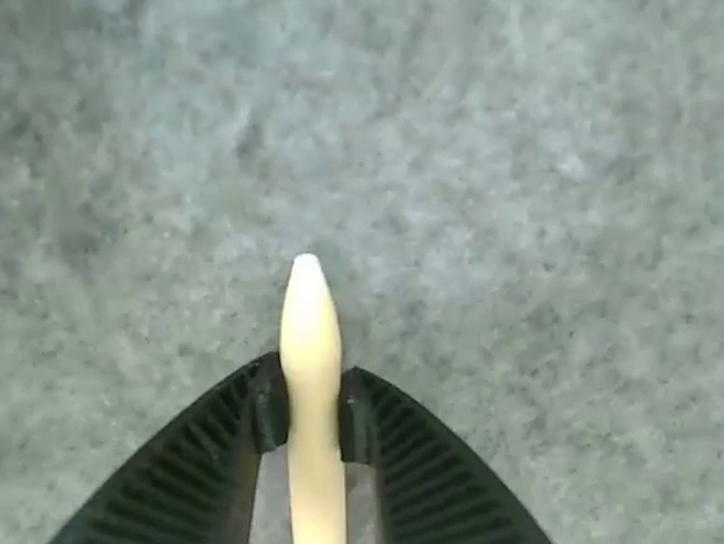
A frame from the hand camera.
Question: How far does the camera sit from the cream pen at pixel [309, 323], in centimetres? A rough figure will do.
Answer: 11 centimetres

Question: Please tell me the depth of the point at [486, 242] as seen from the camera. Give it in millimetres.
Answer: 116 millimetres

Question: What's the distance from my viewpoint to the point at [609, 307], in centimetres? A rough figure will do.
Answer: 12 centimetres

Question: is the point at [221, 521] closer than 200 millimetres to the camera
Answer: Yes

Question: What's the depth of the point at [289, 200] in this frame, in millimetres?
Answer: 110 millimetres

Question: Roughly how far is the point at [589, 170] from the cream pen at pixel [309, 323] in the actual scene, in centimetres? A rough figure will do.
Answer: 6 centimetres

